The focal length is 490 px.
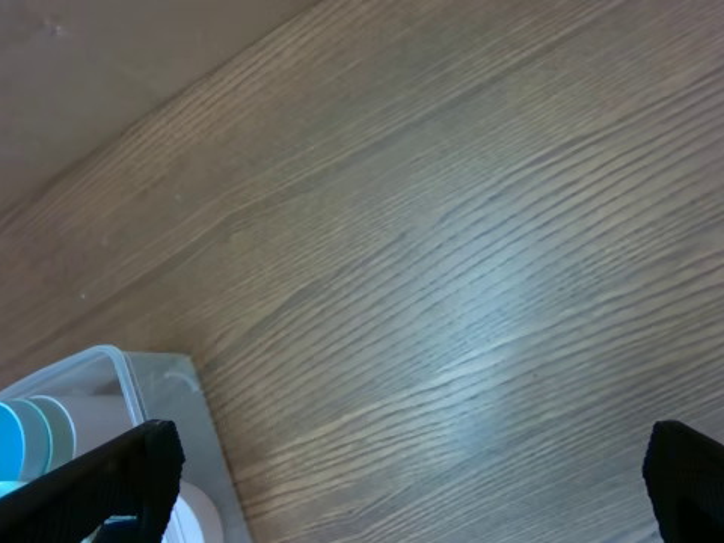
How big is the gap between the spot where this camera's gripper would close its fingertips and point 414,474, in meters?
0.336

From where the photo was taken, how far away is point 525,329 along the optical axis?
383mm

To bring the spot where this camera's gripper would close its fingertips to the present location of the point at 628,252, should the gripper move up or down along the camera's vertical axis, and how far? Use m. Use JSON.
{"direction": "up", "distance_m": 0.049}

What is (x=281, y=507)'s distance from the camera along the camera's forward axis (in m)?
0.439

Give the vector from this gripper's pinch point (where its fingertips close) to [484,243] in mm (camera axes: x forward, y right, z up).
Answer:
(308, 95, 58)

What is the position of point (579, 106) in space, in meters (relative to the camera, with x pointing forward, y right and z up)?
(0.388, 0.181, 0.137)

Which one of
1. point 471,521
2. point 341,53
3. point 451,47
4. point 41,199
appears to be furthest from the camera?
point 41,199

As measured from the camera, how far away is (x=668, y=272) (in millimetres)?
351

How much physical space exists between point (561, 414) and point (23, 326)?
563 mm

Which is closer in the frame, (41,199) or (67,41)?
(67,41)

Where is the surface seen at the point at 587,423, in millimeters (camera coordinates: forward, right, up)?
(359, 173, -116)

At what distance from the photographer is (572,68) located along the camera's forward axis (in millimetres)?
393

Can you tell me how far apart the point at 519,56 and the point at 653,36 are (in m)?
0.107

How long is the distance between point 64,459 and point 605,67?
53.5cm

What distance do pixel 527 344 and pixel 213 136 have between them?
0.367 m

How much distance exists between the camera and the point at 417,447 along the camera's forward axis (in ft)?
1.322

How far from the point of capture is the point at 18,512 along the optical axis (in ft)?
0.212

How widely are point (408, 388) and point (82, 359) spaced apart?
266 millimetres

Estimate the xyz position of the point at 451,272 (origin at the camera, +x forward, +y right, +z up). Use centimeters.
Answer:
(40.9, 7.7, -0.1)

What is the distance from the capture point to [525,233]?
0.392 m

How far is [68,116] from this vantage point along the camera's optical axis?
0.506 m

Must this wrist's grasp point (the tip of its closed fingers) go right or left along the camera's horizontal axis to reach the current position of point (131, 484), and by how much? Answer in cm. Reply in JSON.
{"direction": "left", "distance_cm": 4.6}

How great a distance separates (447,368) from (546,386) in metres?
0.080

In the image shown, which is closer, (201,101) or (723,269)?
(723,269)

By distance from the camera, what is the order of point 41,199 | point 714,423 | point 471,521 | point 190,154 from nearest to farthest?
point 714,423, point 471,521, point 190,154, point 41,199

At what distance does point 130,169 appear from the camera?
54.3cm

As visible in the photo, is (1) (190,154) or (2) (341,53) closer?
(2) (341,53)
